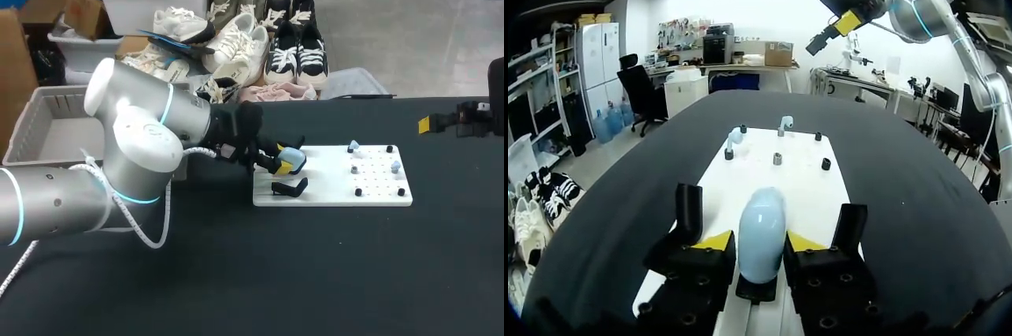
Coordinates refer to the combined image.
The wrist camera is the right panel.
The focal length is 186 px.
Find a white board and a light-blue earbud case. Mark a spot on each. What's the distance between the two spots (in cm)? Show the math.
White board: pixel (802, 182), depth ≈ 19.6 cm
Light-blue earbud case: pixel (760, 235), depth ≈ 8.4 cm
Offset in the image plane ≈ 4.6 cm
Depth offset = 19.6 - 8.4 = 11.2 cm
Distance = sqrt(offset in the image plane^2 + depth offset^2) = sqrt(4.6^2 + 11.2^2) = 12.1 cm
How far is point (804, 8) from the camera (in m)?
2.119
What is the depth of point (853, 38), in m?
2.011
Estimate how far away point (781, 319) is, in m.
0.082
